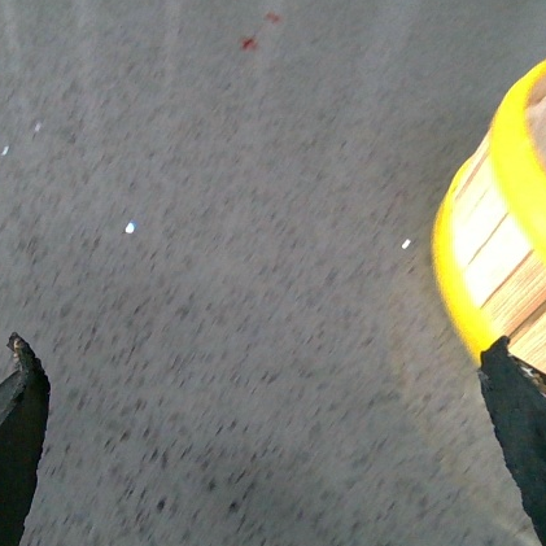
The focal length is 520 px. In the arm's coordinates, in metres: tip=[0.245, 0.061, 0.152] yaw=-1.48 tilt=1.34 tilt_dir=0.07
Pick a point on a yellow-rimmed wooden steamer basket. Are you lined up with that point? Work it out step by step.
Yellow-rimmed wooden steamer basket: pixel (529, 234)
Spot straight below the gripper: (205, 524)
Gap right in the image ~ 0.099 m
Gap up in the image ~ 0.072 m
Image right, in the arm's axes = (cos(yaw), sin(yaw)) = (cos(-1.48), sin(-1.48)) = (0.091, -0.996)
Image up, in the arm's axes = (-sin(yaw), cos(yaw)) = (0.996, 0.091)
Move = gap right * image right + gap up * image up = 0.099 * (0.091, -0.996) + 0.072 * (0.996, 0.091) = (0.081, -0.092) m
Goal = tip + move = (0.245, 0.061) + (0.081, -0.092) = (0.326, -0.031) m
Length of the move = sqrt(0.081**2 + (-0.092)**2) = 0.123 m
Lined up (within 0.02 m)? 0.123 >= 0.02, so no
